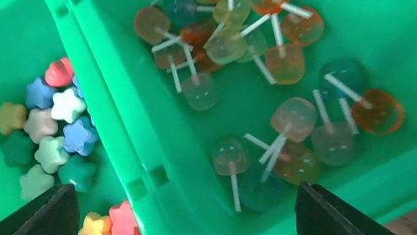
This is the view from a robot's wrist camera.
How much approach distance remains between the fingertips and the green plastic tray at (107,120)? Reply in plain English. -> 0.041 meters.
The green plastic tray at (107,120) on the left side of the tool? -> yep
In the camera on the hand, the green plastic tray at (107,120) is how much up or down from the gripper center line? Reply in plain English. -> It's 0.003 meters up.
